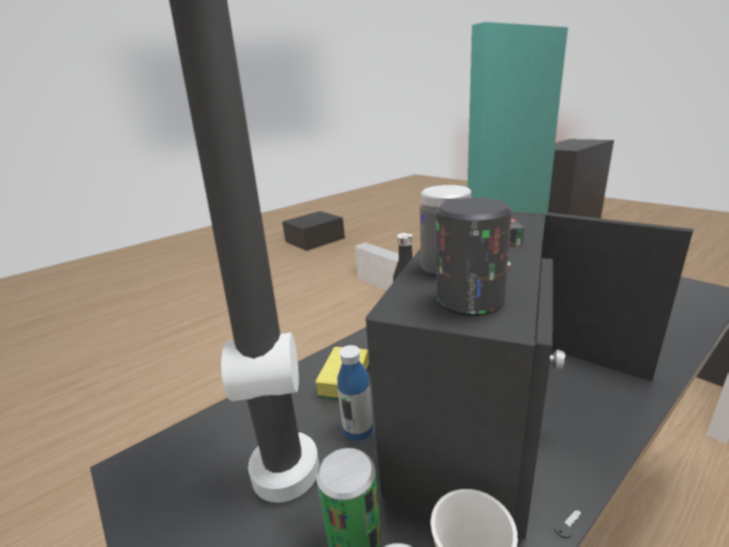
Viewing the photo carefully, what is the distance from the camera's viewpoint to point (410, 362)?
42.8cm

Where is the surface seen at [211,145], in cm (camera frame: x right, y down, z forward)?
(-16.1, -13.5, 41.9)

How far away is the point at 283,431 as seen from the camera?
52.7 cm

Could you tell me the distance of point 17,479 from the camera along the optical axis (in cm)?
156.4

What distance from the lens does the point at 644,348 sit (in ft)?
2.264

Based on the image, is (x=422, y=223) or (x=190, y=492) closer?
(x=422, y=223)

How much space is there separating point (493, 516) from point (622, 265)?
46.8 centimetres

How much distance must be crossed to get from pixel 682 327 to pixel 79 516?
6.292ft

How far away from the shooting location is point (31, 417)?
74.56 inches

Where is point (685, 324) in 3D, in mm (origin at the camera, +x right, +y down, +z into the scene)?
(693, 109, 857)

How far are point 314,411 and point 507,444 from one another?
0.375 metres

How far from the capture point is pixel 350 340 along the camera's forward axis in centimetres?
90.0

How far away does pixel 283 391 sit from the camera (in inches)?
19.39

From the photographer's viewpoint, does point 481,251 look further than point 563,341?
No

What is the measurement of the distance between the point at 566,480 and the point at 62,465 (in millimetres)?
1911

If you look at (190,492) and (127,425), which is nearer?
(190,492)

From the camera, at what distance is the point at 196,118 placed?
417 millimetres
